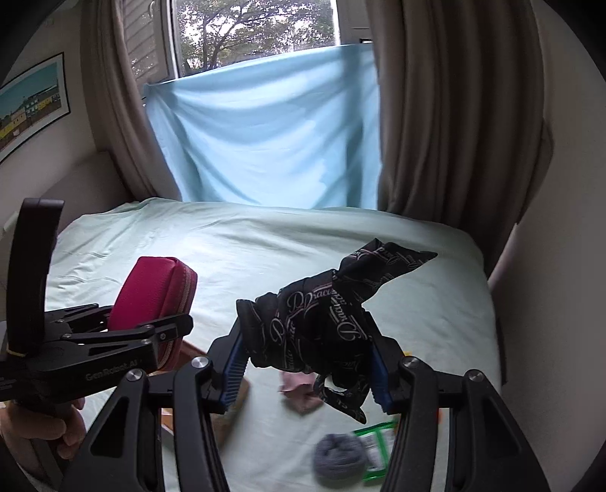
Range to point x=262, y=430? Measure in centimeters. about 33.1 centimeters
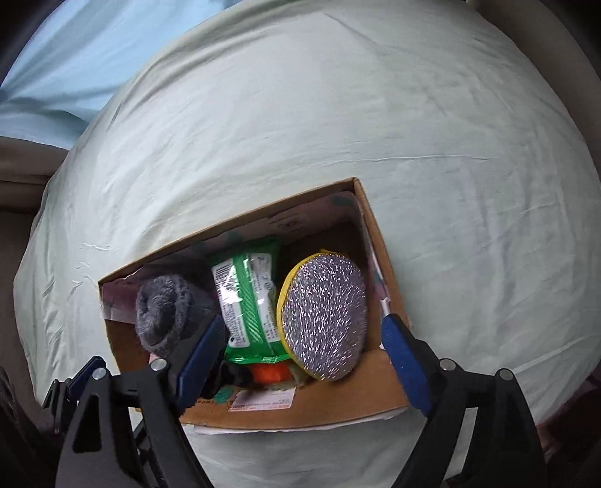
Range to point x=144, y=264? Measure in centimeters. about 18.9 centimeters
